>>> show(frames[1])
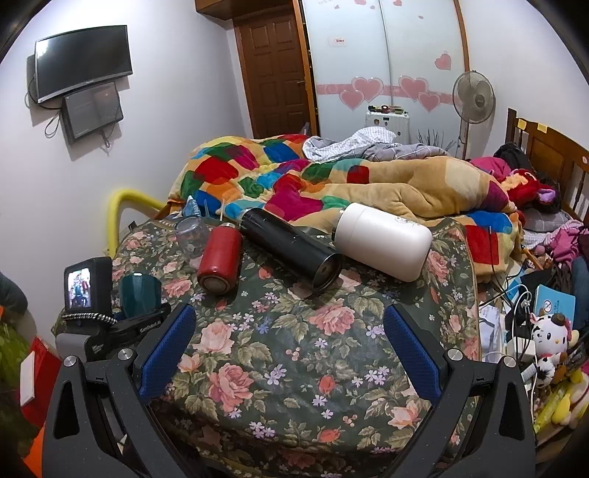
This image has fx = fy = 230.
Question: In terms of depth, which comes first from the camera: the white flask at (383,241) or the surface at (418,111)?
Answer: white flask at (383,241)

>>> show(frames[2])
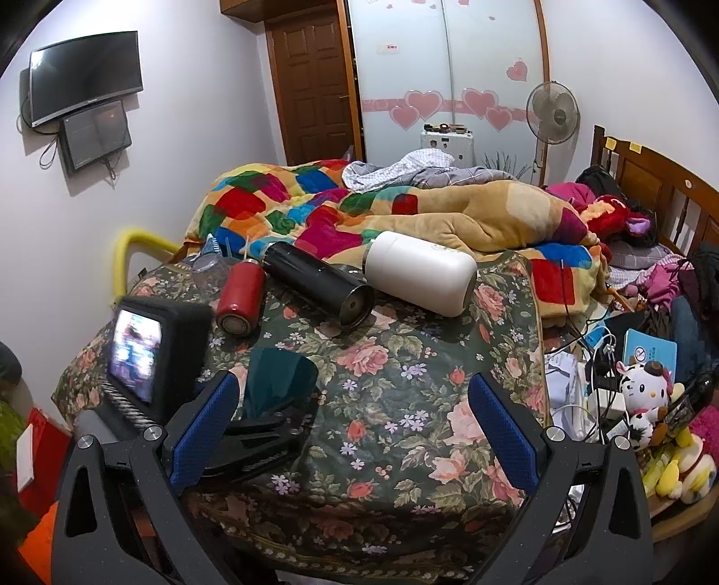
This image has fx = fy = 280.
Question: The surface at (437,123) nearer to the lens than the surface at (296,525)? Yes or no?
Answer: No

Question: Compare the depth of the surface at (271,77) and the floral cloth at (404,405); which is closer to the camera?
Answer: floral cloth at (404,405)

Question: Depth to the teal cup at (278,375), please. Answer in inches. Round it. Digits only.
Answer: 10

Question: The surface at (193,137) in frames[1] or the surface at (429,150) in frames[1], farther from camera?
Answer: surface at (193,137) in frames[1]

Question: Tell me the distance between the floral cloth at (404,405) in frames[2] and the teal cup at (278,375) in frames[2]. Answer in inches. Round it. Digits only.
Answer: 5

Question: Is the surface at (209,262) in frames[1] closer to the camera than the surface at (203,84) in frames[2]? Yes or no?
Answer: Yes

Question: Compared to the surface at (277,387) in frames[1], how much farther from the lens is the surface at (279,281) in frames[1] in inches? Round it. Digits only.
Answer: 5

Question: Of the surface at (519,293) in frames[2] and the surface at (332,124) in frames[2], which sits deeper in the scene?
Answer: surface at (332,124) in frames[2]

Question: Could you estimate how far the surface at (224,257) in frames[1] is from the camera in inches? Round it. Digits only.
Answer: 13

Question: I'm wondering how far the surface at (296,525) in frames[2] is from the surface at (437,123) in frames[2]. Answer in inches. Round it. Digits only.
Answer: 86

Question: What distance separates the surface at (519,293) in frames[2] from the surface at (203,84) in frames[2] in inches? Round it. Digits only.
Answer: 91

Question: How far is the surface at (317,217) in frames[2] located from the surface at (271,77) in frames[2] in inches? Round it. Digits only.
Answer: 100

